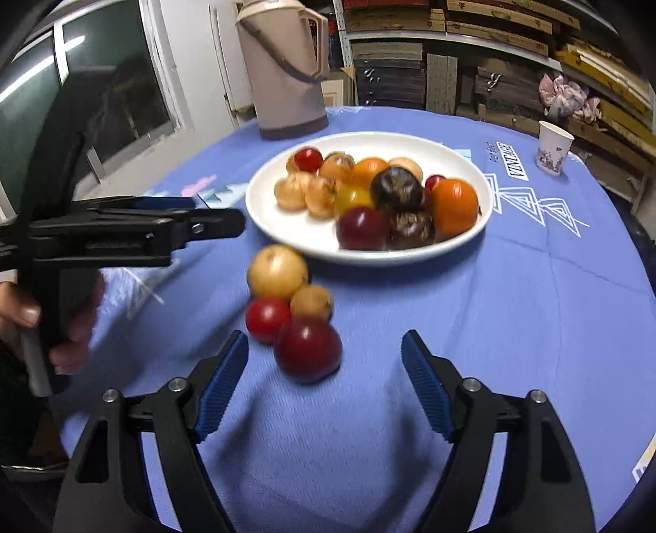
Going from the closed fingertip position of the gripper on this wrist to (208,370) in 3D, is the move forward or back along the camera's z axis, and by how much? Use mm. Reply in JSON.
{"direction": "back", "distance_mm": 47}

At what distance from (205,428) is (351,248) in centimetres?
14.3

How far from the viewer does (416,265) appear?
19.6cm

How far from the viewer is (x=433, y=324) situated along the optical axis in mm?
159

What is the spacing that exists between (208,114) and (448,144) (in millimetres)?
1404

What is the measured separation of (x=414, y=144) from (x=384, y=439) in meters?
0.336

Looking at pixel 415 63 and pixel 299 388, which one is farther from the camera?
pixel 415 63

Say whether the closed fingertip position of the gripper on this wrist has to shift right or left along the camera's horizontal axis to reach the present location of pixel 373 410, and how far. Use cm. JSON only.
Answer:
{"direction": "right", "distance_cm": 2.8}

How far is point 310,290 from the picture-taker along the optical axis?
0.166 m

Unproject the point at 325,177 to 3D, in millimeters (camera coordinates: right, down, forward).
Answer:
(1, -86, 224)

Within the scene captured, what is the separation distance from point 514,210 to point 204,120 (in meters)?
1.560

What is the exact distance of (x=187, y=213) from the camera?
4.53 inches

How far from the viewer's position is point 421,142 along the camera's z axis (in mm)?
292

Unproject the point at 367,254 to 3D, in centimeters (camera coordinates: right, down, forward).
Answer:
(2.8, -1.0, 16.1)

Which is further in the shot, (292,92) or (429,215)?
(292,92)

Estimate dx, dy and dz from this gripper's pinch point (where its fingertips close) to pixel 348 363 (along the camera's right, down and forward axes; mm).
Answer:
(14, 22, 22)

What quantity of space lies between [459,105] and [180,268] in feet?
5.334

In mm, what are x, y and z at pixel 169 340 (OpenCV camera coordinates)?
(-131, 60, 178)

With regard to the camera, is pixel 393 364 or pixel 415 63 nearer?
pixel 393 364

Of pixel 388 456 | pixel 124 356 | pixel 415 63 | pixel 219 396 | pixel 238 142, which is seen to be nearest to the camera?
pixel 219 396

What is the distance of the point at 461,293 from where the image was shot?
171 mm

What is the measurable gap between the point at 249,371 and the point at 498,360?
0.169 m

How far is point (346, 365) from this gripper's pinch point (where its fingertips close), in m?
0.034

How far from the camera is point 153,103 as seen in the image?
940 mm

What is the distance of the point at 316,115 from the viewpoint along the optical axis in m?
0.459

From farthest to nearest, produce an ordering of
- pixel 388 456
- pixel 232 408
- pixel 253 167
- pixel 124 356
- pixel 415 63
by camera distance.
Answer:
pixel 415 63 → pixel 253 167 → pixel 124 356 → pixel 232 408 → pixel 388 456

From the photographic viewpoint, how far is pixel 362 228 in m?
0.169
